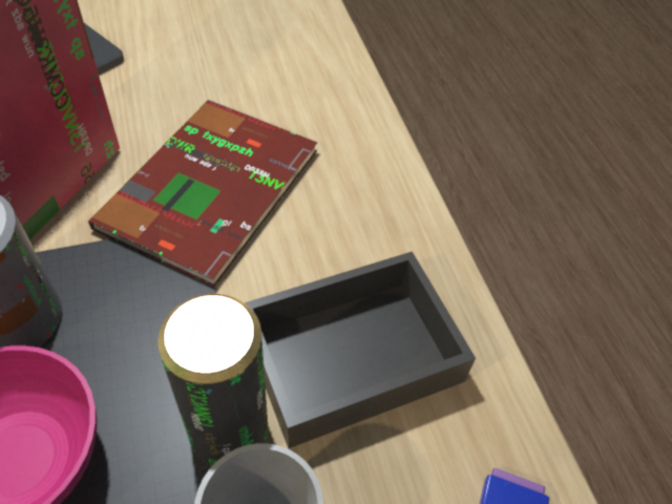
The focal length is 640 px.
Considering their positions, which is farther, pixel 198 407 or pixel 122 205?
pixel 122 205

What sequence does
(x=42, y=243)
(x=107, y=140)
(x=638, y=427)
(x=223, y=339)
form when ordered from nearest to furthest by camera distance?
(x=223, y=339)
(x=42, y=243)
(x=107, y=140)
(x=638, y=427)

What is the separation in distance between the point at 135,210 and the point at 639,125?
1.76m

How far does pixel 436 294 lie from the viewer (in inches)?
18.64

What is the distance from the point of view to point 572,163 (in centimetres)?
178.4

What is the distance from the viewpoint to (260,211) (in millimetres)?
543

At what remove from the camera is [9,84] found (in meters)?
0.45

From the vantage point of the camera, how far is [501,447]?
44.4 centimetres

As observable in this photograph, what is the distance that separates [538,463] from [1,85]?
0.45m

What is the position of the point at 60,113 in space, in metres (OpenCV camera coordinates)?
(-0.216, -0.108, 0.502)

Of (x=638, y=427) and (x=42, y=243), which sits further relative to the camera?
(x=638, y=427)

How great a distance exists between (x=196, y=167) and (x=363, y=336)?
0.710 feet

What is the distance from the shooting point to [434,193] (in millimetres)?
586

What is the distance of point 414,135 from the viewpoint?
5.954 feet

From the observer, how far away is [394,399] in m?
0.44

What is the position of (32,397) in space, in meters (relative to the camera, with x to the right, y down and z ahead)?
(-0.205, 0.098, 0.432)

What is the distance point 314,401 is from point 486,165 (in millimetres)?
1416

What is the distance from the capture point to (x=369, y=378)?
46.7 centimetres

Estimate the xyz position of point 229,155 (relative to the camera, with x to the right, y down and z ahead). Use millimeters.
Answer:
(-96, -87, 580)

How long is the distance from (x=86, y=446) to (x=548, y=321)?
4.124 ft

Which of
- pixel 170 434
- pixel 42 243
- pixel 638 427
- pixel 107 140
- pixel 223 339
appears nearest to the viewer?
pixel 223 339

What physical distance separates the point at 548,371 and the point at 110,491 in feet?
3.79

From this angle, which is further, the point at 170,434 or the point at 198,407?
the point at 170,434
